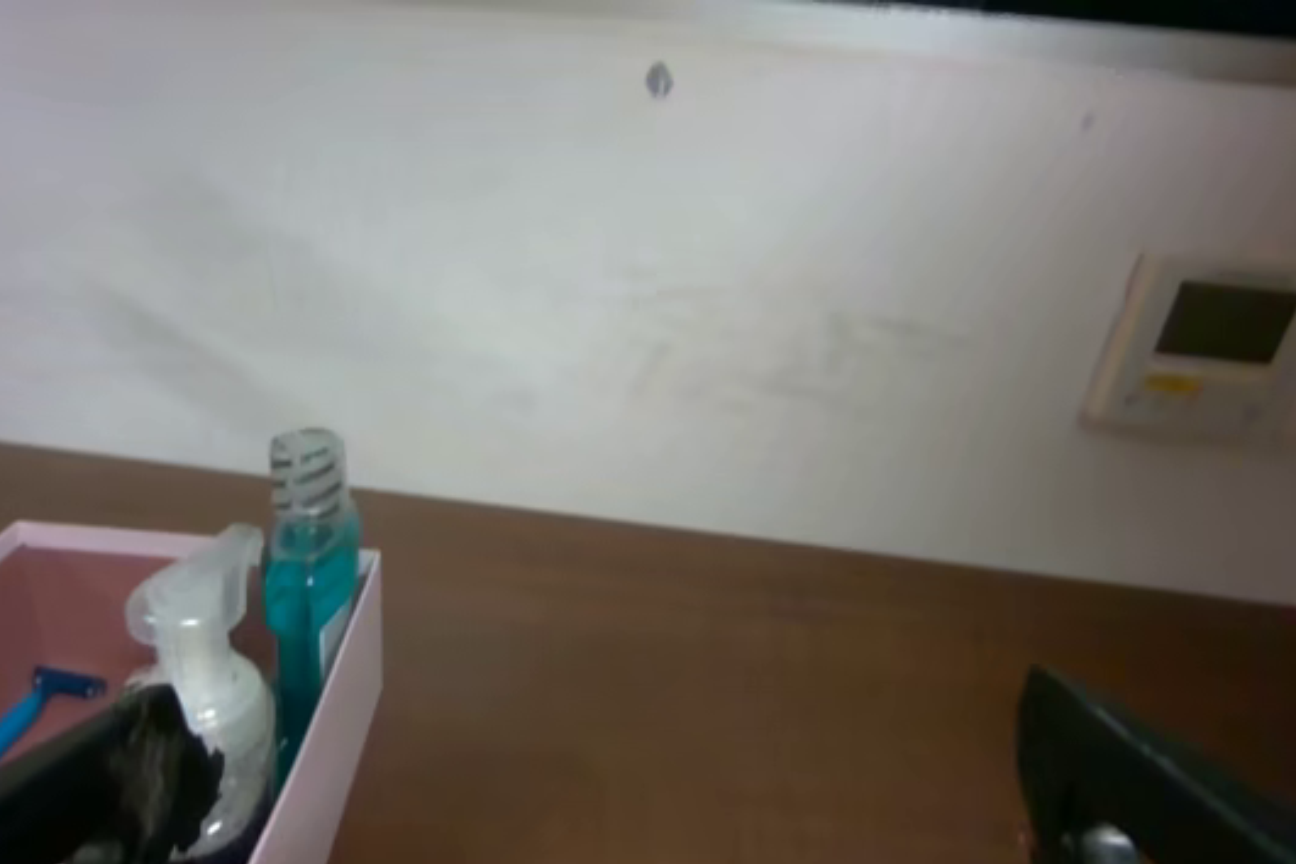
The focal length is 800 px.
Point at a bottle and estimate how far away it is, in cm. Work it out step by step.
Position in the image: (316, 535)
Edges: (267, 608), (350, 612)
Span in pixels = √((350 - 267)² + (612 - 608)²) = 83 px
Real span ≈ 3.8 cm
Depth = focal length × real span / span in pixels = 800 × 3.8 / 83 = 36.6 cm
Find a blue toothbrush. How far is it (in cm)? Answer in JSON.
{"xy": [54, 682], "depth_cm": 42.2}
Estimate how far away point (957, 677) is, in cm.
51.7
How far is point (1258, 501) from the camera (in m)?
0.604
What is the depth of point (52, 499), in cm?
60.6
